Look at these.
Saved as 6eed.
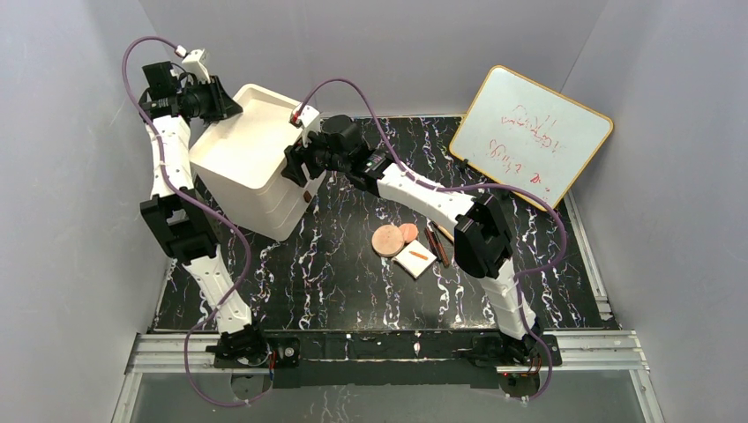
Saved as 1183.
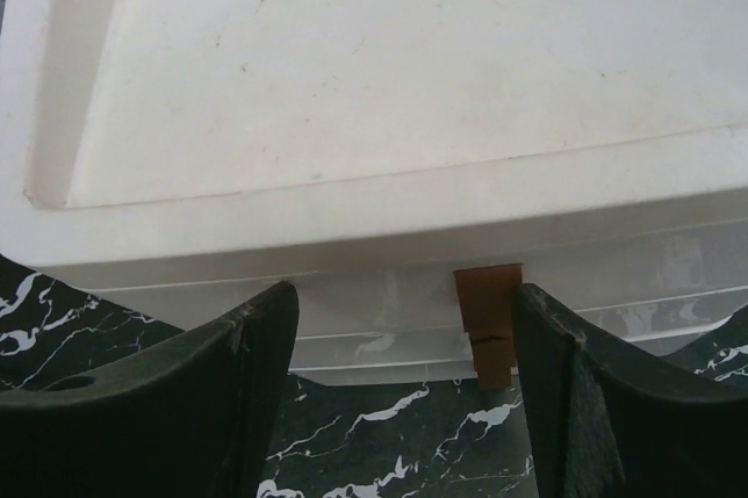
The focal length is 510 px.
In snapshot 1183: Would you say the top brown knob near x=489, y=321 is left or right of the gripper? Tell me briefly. Right for the top brown knob near x=489, y=321.
